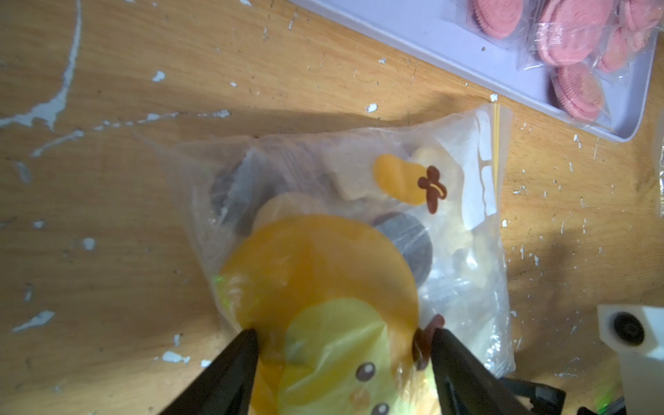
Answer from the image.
(1) Find the distance between the spot at pixel (552, 40) and the camera. Answer in a sentence.
Solution: In camera coordinates, the spot at pixel (552, 40) has a depth of 6.3 in.
(2) Say how far the spot at pixel (330, 54) is from the spot at pixel (552, 40). Answer in a sentence.
Solution: The estimated distance from the spot at pixel (552, 40) to the spot at pixel (330, 54) is 6.3 in.
(3) Could you check if the spot at pixel (330, 54) is closer to the camera than 7.5 in?
Solution: yes
(4) Work out how far the spot at pixel (185, 355) is from the camera's viewpoint. Answer in a sentence.
Solution: The image puts the spot at pixel (185, 355) at a depth of 4.4 in.
(5) What distance separates the spot at pixel (91, 342) from the camera? Answer in a sentence.
Solution: The depth of the spot at pixel (91, 342) is 3.8 in.
